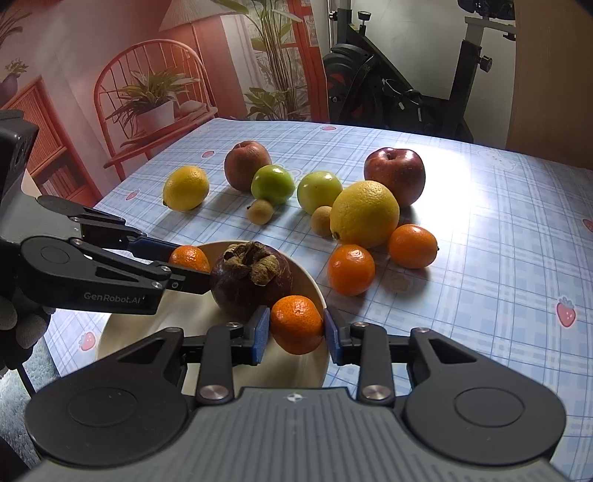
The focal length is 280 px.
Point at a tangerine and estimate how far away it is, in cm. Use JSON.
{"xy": [351, 265], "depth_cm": 20.7}
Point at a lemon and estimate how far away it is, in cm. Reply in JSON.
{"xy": [365, 211], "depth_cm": 22.3}
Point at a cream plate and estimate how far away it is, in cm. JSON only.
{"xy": [118, 330], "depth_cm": 20.6}
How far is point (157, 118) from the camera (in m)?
0.846
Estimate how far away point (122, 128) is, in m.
0.792
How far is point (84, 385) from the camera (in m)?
0.046
